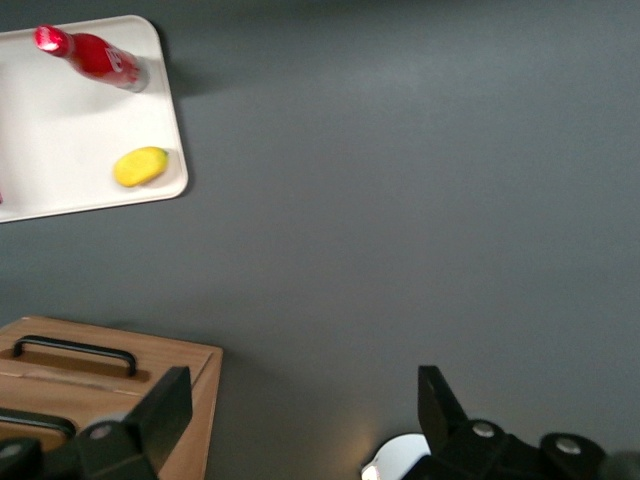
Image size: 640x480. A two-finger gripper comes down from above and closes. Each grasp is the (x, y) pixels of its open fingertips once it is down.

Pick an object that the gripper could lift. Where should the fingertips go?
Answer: [[133, 146], [158, 184]]

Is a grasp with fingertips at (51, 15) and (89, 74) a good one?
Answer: Yes

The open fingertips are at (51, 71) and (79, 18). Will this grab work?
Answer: Yes

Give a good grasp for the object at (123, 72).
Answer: [[62, 69], [78, 26]]

